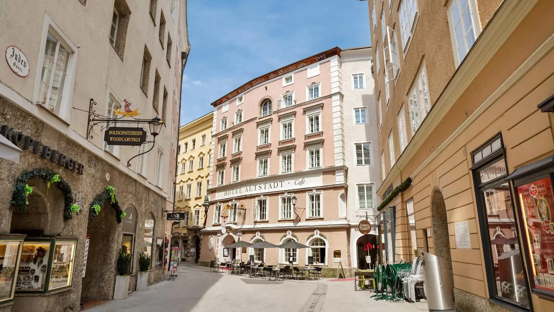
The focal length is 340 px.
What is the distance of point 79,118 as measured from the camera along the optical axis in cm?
856

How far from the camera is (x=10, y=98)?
231 inches

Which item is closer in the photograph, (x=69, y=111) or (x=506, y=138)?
(x=506, y=138)

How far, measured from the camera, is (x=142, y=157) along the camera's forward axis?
14.3 metres

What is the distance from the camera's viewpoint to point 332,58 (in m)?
29.2

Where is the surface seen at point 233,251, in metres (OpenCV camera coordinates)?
(-4.18, 9.21, 32.75)

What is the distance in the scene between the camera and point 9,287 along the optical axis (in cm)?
593

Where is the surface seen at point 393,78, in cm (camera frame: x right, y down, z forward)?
(525, -347, 1524)

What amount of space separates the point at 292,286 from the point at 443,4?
1434 centimetres

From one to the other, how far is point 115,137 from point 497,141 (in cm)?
854

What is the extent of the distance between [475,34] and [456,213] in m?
4.02

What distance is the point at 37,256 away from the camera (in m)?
7.34

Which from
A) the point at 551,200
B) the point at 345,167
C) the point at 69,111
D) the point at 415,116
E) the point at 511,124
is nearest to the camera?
the point at 551,200

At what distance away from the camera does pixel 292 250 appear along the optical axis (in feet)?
89.4

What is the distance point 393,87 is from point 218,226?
23.8 m

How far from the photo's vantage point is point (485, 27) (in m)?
5.63

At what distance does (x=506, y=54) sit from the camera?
17.9 feet

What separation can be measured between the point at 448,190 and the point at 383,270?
15.4ft

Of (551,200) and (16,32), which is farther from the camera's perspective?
(16,32)

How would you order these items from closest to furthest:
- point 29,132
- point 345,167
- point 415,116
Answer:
point 29,132 → point 415,116 → point 345,167

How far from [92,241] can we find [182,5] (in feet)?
54.8

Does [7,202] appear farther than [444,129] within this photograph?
No

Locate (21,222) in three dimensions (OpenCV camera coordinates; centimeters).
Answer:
(-567, 148, 754)
